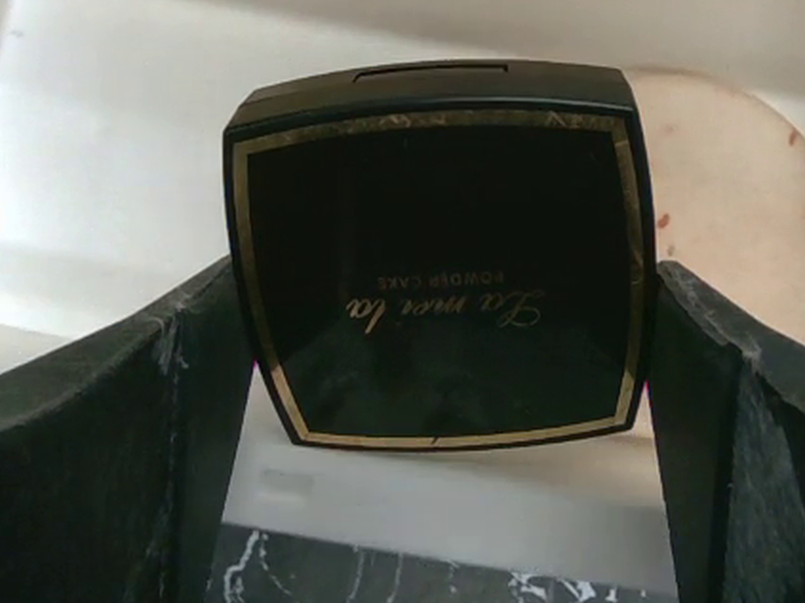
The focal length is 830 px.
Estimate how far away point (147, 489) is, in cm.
9.8
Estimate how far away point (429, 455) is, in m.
0.14
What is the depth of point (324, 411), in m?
0.13
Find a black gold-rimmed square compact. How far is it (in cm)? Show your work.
Position in the image: (440, 181)
Edge pixels: (235, 269), (651, 244)
Size in the image = √((651 - 235)² + (269 - 244)²) = 417 px
Real size ≈ 6.4 cm
Depth = focal length × real size / size in the image = 830 × 6.4 / 417 = 12.7 cm
